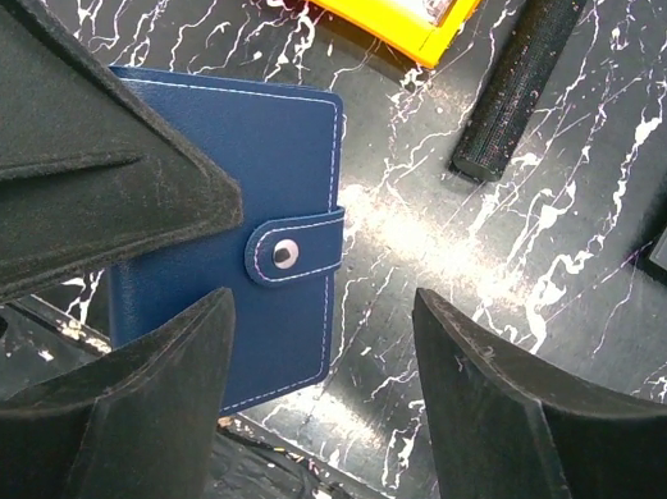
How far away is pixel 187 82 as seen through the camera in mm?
132

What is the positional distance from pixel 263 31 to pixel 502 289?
0.286m

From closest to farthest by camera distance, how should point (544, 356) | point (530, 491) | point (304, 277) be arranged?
point (530, 491) → point (304, 277) → point (544, 356)

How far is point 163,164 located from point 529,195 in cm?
34.5

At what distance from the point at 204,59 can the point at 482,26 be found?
23.1 centimetres

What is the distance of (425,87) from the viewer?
0.407m

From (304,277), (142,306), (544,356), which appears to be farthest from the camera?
(544,356)

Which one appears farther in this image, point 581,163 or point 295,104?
point 581,163

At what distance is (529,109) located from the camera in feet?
1.227

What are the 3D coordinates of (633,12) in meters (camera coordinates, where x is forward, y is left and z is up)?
(0.413, -0.250, 0.198)

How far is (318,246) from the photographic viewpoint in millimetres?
168

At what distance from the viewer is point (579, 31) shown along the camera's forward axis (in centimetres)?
41.1

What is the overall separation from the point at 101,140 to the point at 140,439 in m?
0.069

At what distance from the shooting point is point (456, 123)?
406 millimetres

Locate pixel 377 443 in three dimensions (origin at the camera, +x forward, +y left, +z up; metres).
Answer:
(0.393, -0.034, -0.151)

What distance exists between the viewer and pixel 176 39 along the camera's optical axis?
16.00 inches

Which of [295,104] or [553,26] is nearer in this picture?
[295,104]

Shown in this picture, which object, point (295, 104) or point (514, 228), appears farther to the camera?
point (514, 228)

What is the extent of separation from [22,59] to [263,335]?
10.2 centimetres

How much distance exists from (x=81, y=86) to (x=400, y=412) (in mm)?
347

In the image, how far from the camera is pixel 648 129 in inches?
16.06

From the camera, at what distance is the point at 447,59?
0.409 meters

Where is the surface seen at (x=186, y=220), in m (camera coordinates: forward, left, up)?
(0.132, 0.039, 0.008)
